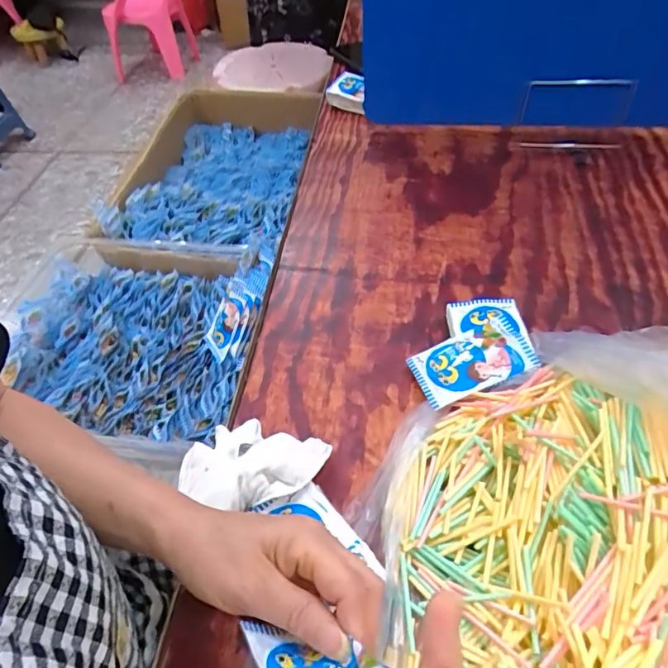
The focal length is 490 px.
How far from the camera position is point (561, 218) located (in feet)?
2.090

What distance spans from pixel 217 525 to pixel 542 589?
0.220 meters

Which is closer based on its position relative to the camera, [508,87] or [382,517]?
[382,517]

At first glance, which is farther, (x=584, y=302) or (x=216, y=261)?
(x=216, y=261)

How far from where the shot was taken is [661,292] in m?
0.544

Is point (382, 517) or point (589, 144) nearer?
point (382, 517)

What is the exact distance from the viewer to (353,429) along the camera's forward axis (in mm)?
453

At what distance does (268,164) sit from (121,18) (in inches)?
63.37

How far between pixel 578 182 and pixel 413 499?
526mm

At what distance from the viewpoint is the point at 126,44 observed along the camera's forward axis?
2234 mm

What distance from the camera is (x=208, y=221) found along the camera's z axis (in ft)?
2.688

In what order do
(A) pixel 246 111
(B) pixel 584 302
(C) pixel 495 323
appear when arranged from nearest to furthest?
(C) pixel 495 323
(B) pixel 584 302
(A) pixel 246 111

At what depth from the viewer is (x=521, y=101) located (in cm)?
75.8

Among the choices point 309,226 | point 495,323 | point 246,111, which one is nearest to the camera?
point 495,323

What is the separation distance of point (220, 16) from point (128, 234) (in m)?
1.981

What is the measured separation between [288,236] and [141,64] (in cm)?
224.1

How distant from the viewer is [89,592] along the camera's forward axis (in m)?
0.230

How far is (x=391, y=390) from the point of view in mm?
476

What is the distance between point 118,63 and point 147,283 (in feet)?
6.556

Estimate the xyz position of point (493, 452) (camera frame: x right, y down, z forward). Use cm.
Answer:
(13.0, 9.7, 40.5)

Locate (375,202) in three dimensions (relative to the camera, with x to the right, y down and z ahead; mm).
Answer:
(56, -175, 661)

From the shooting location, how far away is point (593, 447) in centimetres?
36.6

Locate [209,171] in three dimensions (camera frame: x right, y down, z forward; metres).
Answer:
(-0.262, -0.342, 1.042)
